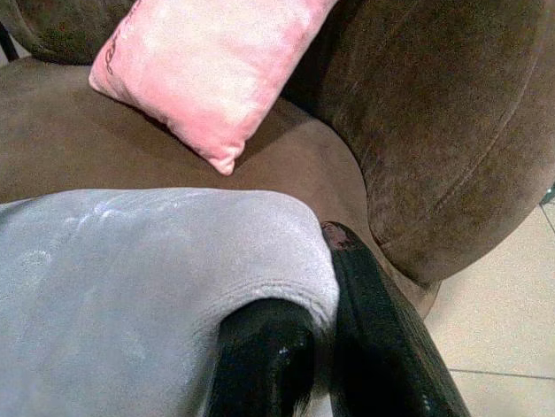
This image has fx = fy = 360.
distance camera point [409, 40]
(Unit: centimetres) 49 cm
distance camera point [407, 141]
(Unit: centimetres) 46 cm
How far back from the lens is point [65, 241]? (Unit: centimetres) 12 cm
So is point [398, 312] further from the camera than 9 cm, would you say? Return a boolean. false
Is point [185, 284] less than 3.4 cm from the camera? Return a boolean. false
